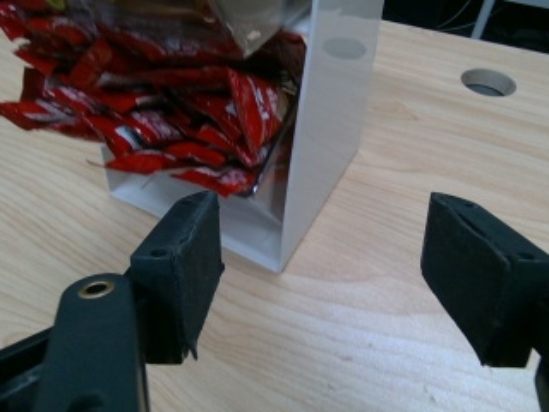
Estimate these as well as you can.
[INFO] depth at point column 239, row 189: 5.8 inches
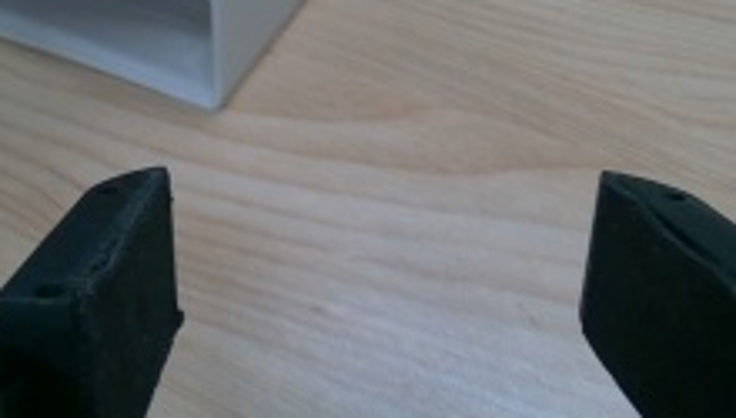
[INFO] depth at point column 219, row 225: 6.9 inches
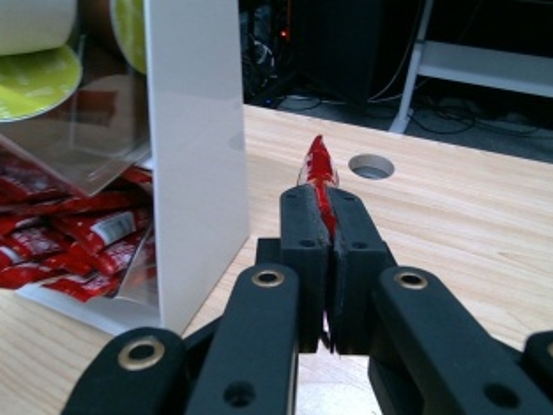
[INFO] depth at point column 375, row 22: 55.4 inches
